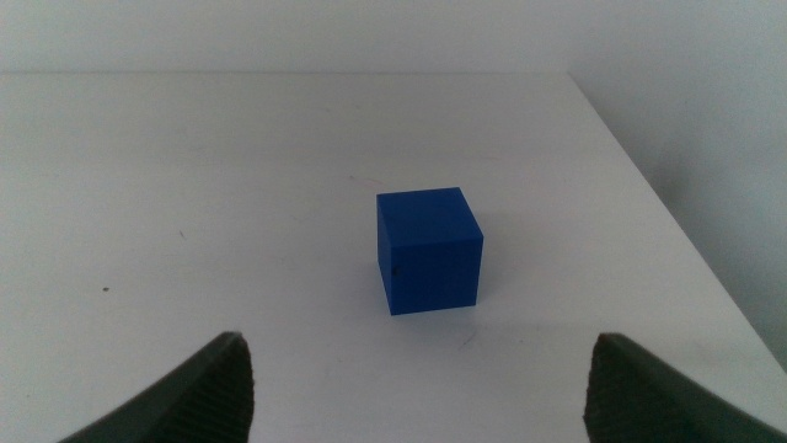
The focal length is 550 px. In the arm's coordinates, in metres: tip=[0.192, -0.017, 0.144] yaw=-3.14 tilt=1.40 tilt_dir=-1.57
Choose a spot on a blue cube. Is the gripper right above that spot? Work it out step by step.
Blue cube: at (427, 250)
Going straight down, the gripper lands: below the picture
Error right in the picture ≈ 0.010 m
Error up in the picture ≈ 0.155 m
Picture right, in the arm's axes = (cos(yaw), sin(yaw)) = (cos(-3.14), sin(-3.14)) = (-1.000, -0.002)
Picture up, in the arm's axes = (-sin(yaw), cos(yaw)) = (0.002, -1.000)
Move = error right * picture right + error up * picture up = 0.010 * (-1.000, -0.002) + 0.155 * (0.002, -1.000) = (-0.010, -0.155) m
Goal = tip + move = (0.192, -0.017) + (-0.010, -0.155) = (0.182, -0.172) m
Distance to move = sqrt((-0.010)^2 + (-0.155)^2) = 0.155 m
Lined up (within 0.02 m)? 0.155 >= 0.02, so no
